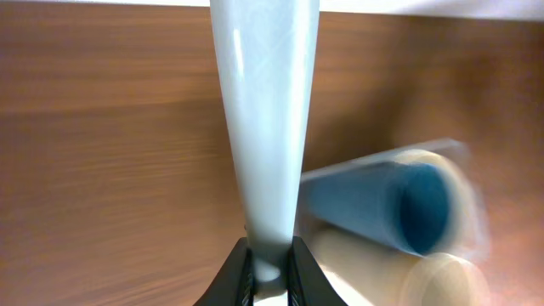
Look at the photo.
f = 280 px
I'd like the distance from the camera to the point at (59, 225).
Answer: Maybe 0.338 m.
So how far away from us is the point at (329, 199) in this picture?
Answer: Looks like 0.358 m.
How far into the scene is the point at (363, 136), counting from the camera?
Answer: Its depth is about 0.497 m.
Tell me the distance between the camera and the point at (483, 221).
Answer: Roughly 0.571 m.
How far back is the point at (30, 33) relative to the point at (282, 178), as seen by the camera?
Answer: Approximately 0.278 m.
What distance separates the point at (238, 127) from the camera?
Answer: 0.067 m.
